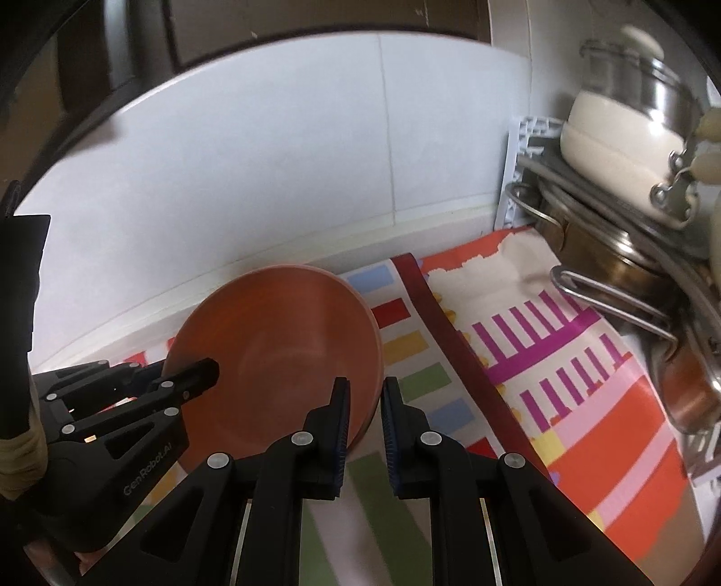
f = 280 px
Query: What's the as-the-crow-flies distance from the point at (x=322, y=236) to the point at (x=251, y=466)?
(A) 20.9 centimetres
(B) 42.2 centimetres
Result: (A) 20.9 centimetres
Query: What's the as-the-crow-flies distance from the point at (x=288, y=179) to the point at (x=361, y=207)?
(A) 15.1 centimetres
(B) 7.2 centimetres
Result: (B) 7.2 centimetres
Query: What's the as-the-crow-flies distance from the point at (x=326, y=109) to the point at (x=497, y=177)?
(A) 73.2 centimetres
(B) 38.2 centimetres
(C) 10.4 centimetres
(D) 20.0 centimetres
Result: (D) 20.0 centimetres
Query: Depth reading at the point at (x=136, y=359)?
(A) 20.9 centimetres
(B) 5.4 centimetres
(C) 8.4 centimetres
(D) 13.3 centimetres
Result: (A) 20.9 centimetres
